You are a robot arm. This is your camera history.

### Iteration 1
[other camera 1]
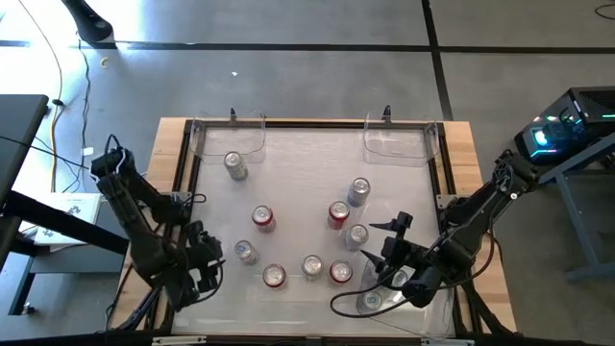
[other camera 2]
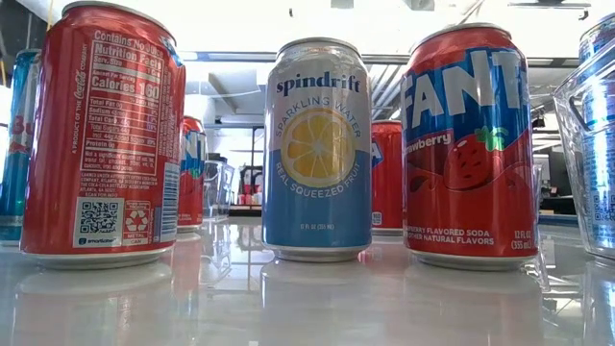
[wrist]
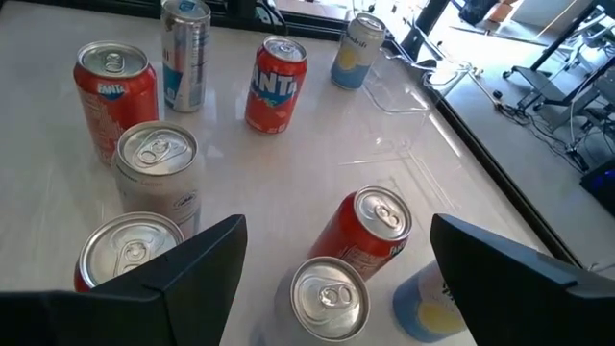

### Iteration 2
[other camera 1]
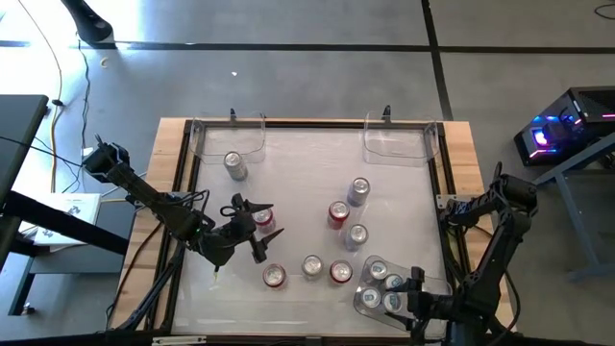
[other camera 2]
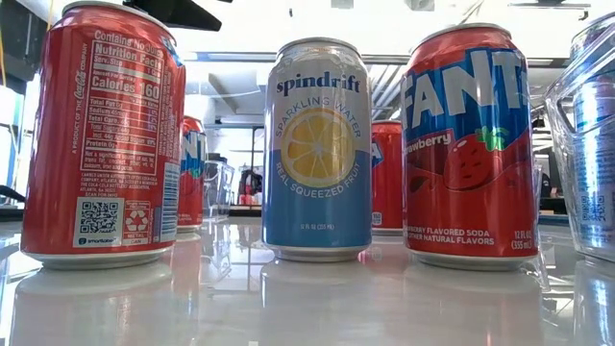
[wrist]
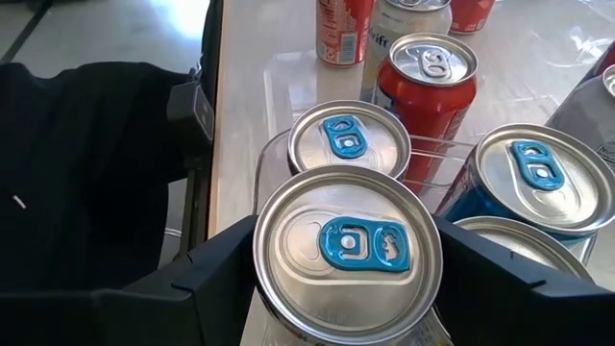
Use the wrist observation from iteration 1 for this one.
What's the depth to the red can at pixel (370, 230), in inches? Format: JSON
{"answer_in": 9.8}

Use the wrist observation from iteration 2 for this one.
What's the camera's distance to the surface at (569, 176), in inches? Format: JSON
{"answer_in": 4.4}

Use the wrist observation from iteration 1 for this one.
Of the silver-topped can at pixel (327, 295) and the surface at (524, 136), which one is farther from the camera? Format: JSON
{"answer": "surface at (524, 136)"}

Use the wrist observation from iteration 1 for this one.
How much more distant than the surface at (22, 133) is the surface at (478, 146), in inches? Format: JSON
{"answer_in": 10.0}

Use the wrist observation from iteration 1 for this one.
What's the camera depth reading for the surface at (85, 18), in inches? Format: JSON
{"answer_in": 19.5}

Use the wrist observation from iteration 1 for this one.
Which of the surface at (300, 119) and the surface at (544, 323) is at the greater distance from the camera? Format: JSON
{"answer": "surface at (300, 119)"}

